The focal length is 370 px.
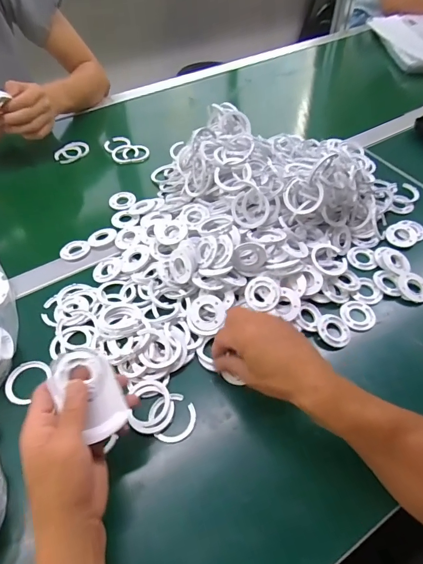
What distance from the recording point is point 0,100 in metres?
0.581

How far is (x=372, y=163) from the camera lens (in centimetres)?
65.9

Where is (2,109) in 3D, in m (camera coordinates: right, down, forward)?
(-0.335, -0.278, 0.588)

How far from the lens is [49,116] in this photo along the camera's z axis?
25.43 inches

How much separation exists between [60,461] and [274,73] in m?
1.194

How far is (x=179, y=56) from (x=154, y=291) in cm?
239.5

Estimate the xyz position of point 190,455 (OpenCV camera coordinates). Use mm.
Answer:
(-21, 180, 379)

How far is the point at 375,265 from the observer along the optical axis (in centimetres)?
52.8

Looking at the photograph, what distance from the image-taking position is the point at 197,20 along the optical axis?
2198mm

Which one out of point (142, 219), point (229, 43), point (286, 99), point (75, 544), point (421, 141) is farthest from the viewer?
point (229, 43)

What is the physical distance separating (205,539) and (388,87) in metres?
1.502

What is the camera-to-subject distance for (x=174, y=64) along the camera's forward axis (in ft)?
7.936

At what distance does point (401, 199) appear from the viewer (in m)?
0.607

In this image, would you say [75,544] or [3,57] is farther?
[3,57]

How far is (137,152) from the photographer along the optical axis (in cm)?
71.3

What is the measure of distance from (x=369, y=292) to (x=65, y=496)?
42.3cm

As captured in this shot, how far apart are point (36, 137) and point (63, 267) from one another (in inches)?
10.61

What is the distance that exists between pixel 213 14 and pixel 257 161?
2.138 m

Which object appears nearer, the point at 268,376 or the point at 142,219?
the point at 268,376

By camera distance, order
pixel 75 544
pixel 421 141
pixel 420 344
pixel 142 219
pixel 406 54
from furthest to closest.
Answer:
pixel 406 54 > pixel 421 141 > pixel 142 219 > pixel 420 344 > pixel 75 544

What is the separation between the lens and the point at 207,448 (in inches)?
15.08

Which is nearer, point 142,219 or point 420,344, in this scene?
point 420,344

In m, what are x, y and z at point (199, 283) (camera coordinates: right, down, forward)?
(-0.016, 0.002, 0.464)
